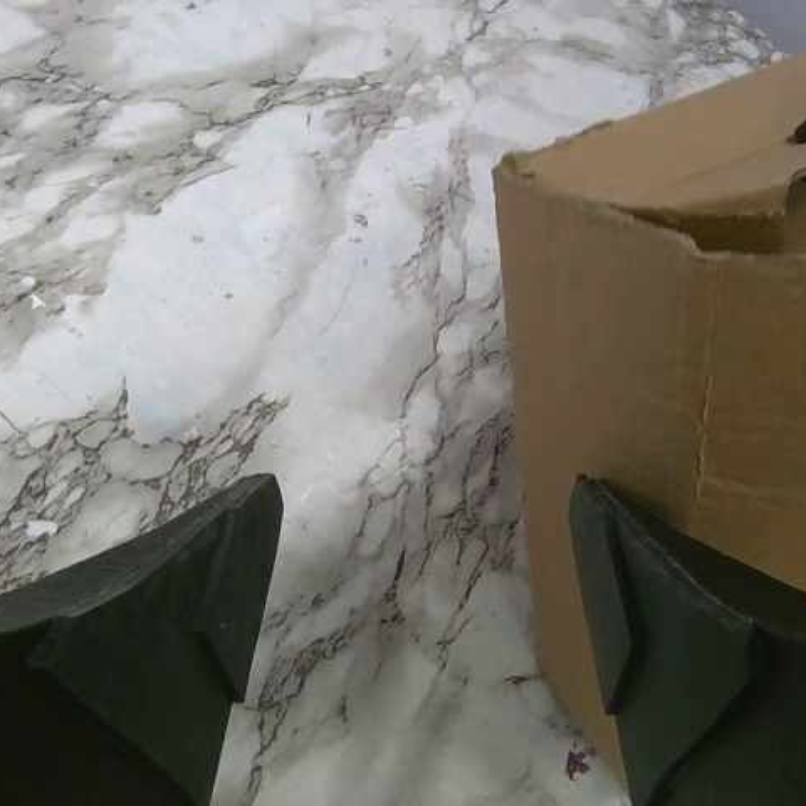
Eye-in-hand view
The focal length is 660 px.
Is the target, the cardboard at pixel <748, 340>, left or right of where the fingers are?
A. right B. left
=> A. right
